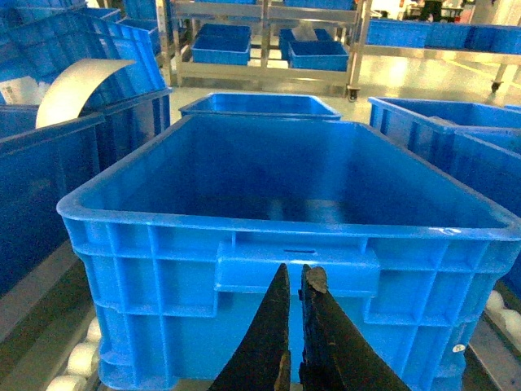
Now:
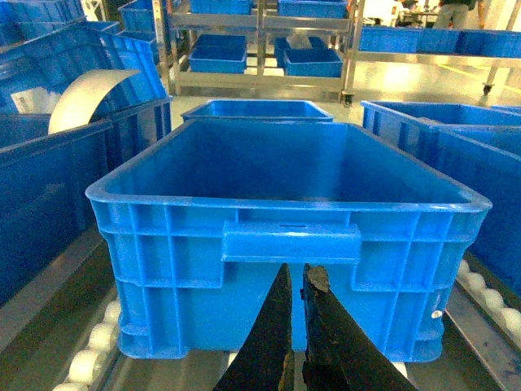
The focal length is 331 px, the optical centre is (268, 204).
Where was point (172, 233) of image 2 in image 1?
[157, 256]
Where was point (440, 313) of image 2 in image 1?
[462, 347]
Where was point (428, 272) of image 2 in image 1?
[453, 304]
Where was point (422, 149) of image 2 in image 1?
[435, 151]
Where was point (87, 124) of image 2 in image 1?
[76, 118]
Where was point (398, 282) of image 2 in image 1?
[418, 315]
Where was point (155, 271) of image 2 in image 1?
[139, 297]
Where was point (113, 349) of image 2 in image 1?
[94, 375]
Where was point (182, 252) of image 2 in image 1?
[170, 277]
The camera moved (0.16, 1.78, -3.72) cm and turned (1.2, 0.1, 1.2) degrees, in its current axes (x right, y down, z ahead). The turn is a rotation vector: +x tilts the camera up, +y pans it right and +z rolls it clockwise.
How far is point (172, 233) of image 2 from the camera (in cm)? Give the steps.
Match in image 1: (157, 256)
Lens distortion: small
Corrected for the turn = (157, 256) rotated by (-1.2, -0.1, -1.2) degrees = (157, 265)
Parallax in y = 265 - 233 = 32 px
Pixels from centre = 265 - 204 = 61 px
Depth = (focal length × move down - pixels from centre × move ahead) / parallax = (331 × 1.78 - 61 × (-3.72)) / 32 = (589.18 - (-226.92)) / 32 = 816.1 / 32 = 25.5 cm
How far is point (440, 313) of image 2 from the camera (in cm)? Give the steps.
Match in image 1: (462, 347)
Lens distortion: small
Corrected for the turn = (462, 347) rotated by (-1.2, -0.1, -1.2) degrees = (466, 351)
Parallax in y = 351 - 313 = 38 px
Pixels from centre = 351 - 204 = 147 px
Depth = (focal length × move down - pixels from centre × move ahead) / parallax = (331 × 1.78 - 147 × (-3.72)) / 38 = (589.18 - (-546.84)) / 38 = 1136.02 / 38 = 29.9 cm
